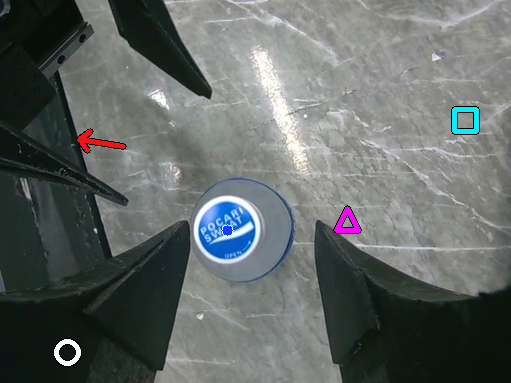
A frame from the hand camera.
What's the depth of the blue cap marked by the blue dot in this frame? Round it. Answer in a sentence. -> The blue cap marked by the blue dot has a depth from the camera of 5 inches.
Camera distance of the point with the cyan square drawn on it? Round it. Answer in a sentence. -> Relative to the camera, the point with the cyan square drawn on it sits at a depth of 13 inches.
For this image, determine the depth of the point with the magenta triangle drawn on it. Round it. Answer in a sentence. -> From where the picture was taken, the point with the magenta triangle drawn on it is about 13 inches away.
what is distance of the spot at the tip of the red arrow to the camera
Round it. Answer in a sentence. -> The spot at the tip of the red arrow appears at a camera distance of 14 inches.
